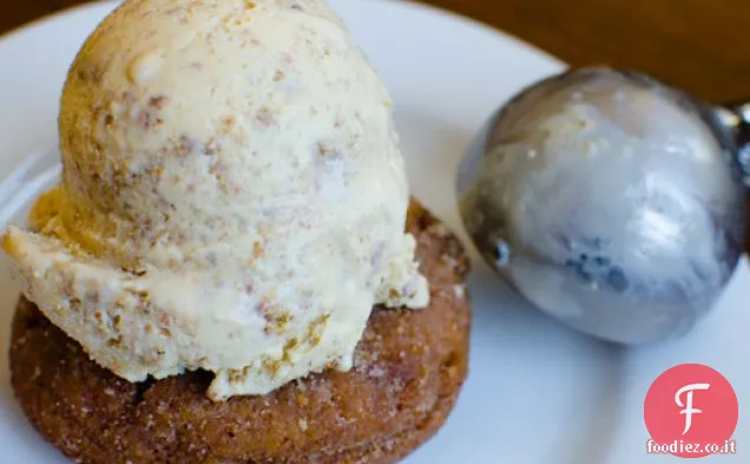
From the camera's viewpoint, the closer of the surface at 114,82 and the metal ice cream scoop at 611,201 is the surface at 114,82.
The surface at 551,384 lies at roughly 26.2 cm from the camera.
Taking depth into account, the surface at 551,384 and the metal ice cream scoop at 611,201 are 4.1 cm apart.
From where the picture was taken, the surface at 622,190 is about 24.4 cm away.
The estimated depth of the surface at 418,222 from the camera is 25.7 cm.
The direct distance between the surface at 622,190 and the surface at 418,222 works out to 4.0 cm.
